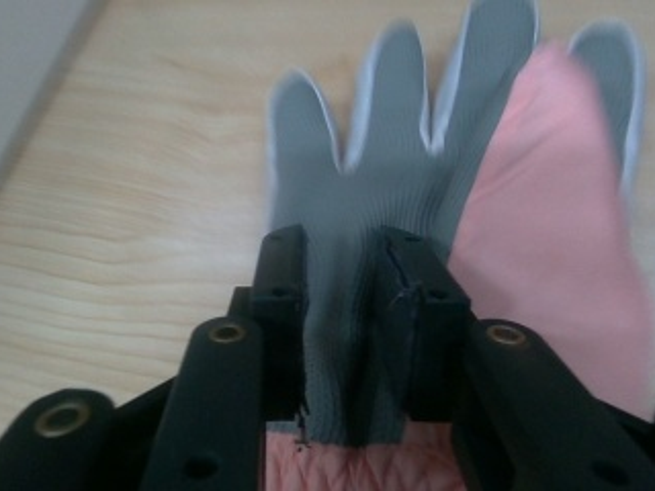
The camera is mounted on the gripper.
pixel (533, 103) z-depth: 0.122 m.
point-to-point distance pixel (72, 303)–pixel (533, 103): 0.169 m.
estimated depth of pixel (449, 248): 0.123 m.
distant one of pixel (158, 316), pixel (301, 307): Pixel (158, 316).
